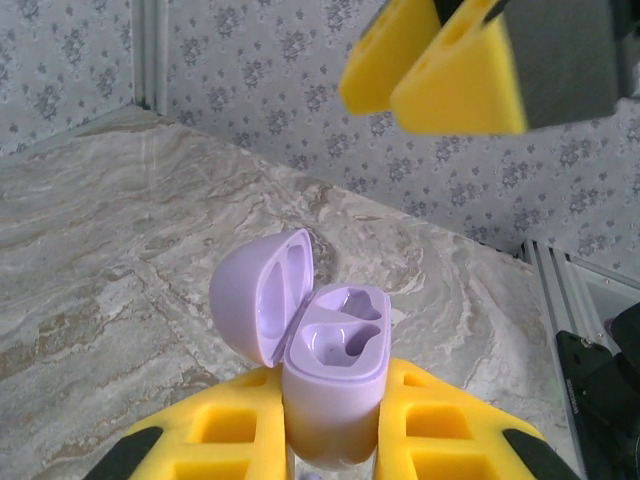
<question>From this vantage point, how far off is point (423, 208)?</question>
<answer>Roughly 71 cm.</answer>
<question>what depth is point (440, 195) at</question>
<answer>Roughly 69 cm.</answer>
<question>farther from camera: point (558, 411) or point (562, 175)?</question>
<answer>Point (562, 175).</answer>
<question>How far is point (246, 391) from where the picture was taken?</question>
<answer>Roughly 7 cm.</answer>
